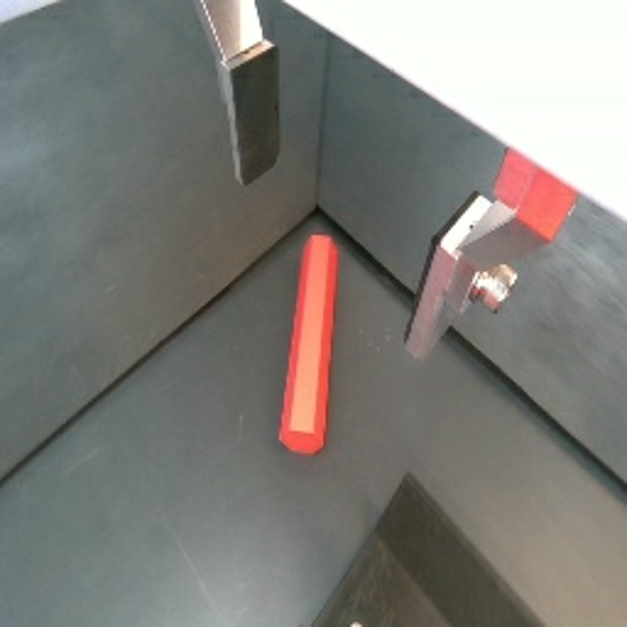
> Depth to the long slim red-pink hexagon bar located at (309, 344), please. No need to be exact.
31 cm
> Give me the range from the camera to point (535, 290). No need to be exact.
30 cm
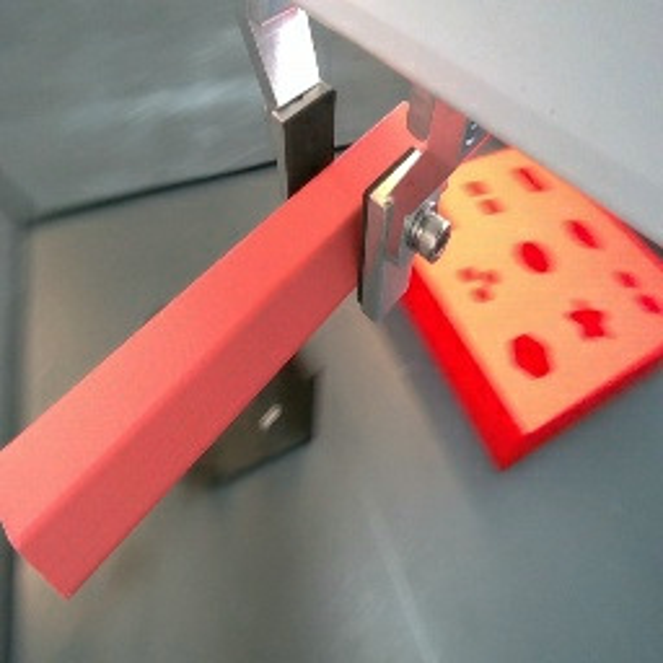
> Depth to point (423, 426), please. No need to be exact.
35 cm
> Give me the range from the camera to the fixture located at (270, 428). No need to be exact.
33 cm
